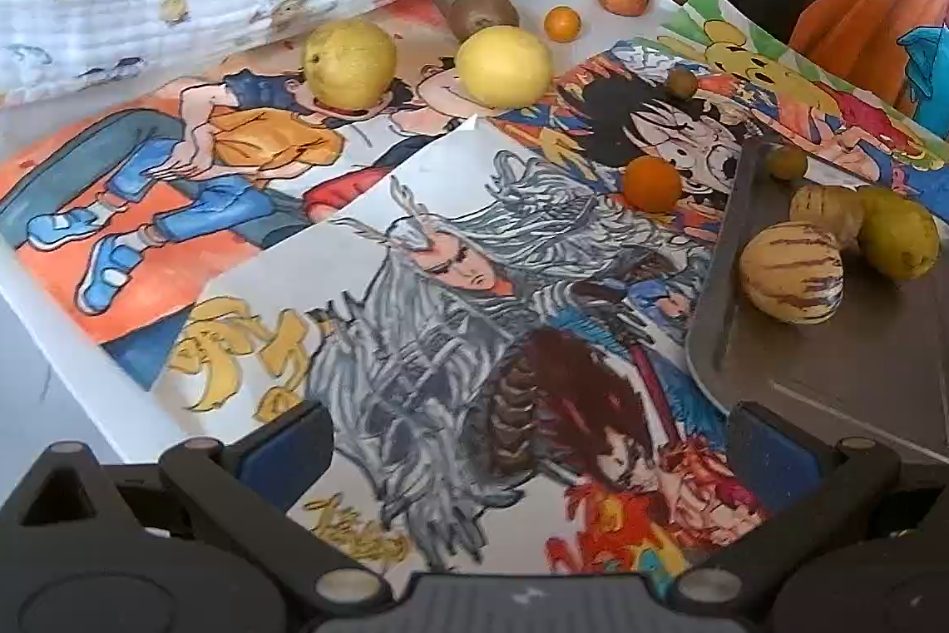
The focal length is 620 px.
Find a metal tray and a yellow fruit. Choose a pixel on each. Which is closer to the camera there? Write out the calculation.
Metal tray: pixel (909, 368), depth: about 28.5 cm
Yellow fruit: pixel (503, 64), depth: about 36.4 cm
Comparison: 28.5 < 36.4
Answer: metal tray
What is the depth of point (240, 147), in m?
0.289
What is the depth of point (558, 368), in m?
0.222
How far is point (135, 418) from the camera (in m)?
0.167
